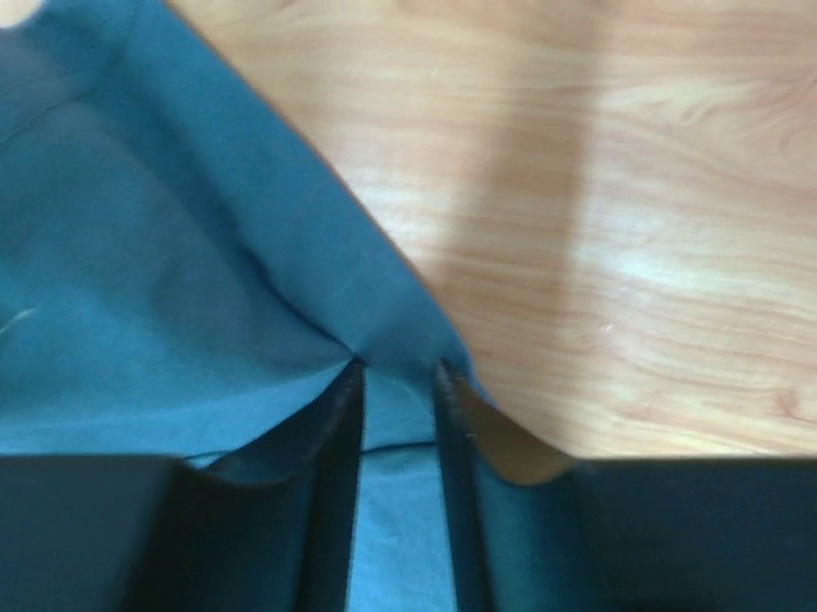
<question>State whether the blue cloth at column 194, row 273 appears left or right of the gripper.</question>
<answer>Left.</answer>
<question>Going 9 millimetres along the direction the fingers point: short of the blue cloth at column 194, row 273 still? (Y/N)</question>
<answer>Y.</answer>
